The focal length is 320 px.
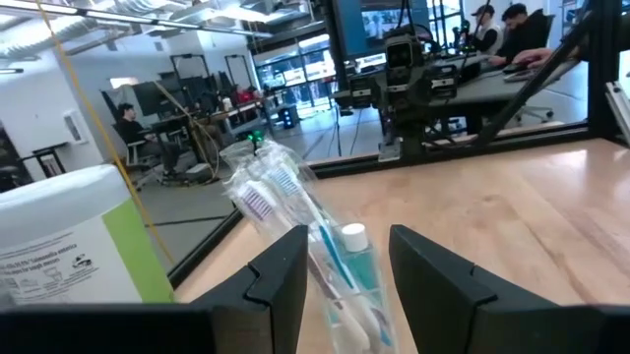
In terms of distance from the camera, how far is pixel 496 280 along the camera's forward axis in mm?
67

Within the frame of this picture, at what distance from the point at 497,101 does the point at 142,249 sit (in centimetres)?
101.2

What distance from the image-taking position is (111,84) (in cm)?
501.2

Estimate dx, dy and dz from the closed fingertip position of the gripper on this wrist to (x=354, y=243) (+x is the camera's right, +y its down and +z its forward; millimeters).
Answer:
(23, 38, 176)

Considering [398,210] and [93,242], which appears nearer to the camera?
[93,242]

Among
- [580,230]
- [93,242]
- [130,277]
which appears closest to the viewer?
[93,242]

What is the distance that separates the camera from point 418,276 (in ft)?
0.269

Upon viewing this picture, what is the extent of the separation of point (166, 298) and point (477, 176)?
52.8cm

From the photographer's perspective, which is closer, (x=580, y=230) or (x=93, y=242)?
(x=93, y=242)

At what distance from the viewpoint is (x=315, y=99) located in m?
5.606

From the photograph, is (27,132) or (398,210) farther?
(27,132)

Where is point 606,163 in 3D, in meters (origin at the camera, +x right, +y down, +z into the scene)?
(0.458, -0.026, 0.499)

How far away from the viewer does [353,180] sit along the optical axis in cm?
71.8

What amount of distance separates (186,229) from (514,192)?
121.44 inches

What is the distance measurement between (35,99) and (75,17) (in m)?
1.523

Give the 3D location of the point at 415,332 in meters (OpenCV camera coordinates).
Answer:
(0.027, 0.041, 0.085)

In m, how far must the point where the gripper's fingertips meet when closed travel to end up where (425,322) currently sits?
0.039

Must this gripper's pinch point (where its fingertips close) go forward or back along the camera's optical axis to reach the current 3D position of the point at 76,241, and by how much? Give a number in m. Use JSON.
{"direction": "forward", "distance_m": 0.132}

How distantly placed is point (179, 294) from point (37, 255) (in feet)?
0.818

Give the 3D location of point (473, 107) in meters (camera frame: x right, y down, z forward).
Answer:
(0.495, -0.229, 1.003)

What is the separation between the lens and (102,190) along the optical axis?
261mm

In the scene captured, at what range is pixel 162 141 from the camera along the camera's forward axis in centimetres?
484.6

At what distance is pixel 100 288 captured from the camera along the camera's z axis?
0.256m

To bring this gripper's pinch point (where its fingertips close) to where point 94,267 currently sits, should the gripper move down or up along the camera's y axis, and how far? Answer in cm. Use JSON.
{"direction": "down", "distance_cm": 5.1}

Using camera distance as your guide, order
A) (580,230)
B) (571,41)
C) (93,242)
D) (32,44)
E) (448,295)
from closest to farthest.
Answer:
(448,295), (93,242), (580,230), (571,41), (32,44)

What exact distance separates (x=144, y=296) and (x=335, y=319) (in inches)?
6.84

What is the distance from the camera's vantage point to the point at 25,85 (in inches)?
191.45
